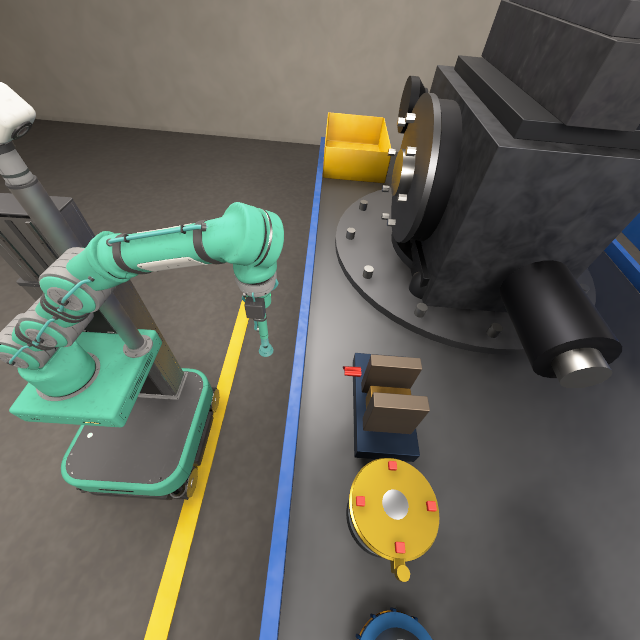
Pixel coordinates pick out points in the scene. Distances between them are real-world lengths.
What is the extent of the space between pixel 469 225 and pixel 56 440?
203.2 cm

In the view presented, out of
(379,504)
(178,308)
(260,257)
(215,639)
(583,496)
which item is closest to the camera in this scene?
(260,257)

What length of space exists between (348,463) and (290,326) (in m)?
1.40

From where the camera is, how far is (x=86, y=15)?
10.442ft

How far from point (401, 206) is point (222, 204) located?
231.3 cm

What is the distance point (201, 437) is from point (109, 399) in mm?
621

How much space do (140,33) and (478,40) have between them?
3473 millimetres

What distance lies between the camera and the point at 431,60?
331.6cm

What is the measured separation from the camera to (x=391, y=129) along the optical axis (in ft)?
12.58

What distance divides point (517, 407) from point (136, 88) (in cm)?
483.5

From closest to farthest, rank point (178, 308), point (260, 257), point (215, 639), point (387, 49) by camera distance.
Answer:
point (260, 257), point (215, 639), point (178, 308), point (387, 49)

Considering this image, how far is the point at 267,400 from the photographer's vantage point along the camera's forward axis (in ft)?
5.78

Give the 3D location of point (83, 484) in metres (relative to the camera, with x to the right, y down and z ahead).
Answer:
(-0.914, 0.636, 1.215)

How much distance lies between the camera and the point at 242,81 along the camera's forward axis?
354.0 centimetres

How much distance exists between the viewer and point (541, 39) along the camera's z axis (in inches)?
30.75

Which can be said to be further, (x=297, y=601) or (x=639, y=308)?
(x=639, y=308)

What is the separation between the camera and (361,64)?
337.1 centimetres

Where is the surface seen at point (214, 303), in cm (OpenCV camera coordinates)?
(-73.6, -11.5, 219.3)

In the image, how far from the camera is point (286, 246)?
8.696ft

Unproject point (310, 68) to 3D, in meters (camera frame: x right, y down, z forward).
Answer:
(-0.103, -2.736, 3.419)

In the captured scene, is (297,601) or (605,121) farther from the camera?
(605,121)

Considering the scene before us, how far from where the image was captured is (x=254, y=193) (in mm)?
3159
